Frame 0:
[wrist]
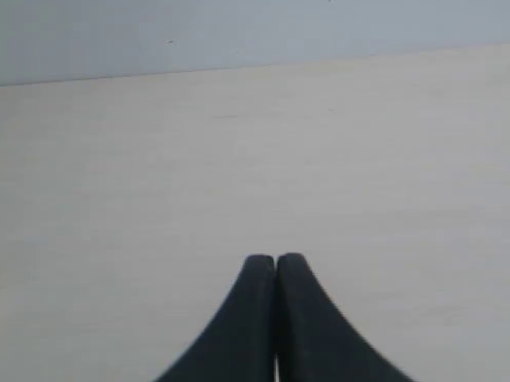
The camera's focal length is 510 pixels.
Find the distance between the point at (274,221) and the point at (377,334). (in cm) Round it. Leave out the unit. 13
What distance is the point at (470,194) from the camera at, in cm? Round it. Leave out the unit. 42
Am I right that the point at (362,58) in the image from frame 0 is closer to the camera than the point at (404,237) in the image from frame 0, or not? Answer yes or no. no
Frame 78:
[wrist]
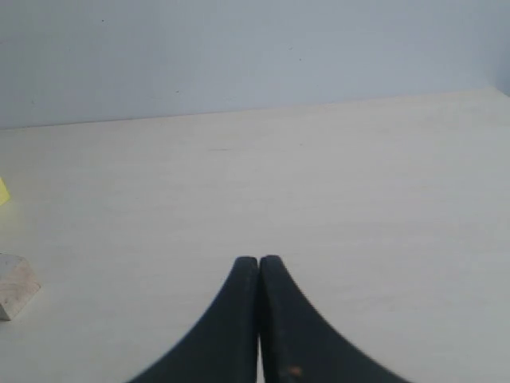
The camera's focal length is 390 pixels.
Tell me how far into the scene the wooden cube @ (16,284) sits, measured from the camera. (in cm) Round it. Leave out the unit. 34
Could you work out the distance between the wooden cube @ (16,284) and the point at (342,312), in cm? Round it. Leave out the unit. 28
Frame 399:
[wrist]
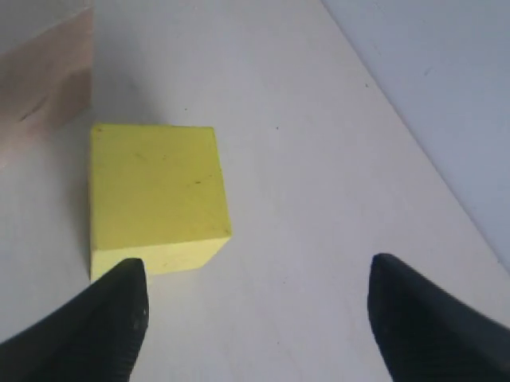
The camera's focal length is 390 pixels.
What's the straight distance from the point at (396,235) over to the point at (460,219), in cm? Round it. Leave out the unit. 7
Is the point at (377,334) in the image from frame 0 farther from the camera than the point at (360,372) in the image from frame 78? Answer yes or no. yes
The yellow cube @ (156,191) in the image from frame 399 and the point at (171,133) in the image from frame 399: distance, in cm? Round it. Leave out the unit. 3
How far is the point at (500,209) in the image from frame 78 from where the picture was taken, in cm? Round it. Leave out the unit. 41
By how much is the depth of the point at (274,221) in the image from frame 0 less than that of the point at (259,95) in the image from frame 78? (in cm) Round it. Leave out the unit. 26
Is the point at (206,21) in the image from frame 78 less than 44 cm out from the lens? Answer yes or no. no
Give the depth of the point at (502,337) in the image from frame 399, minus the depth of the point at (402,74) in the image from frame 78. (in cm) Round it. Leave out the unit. -59
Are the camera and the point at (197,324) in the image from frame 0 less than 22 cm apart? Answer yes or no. no
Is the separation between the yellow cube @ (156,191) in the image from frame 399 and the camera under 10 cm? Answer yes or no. no
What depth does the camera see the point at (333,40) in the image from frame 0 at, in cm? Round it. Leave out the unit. 66
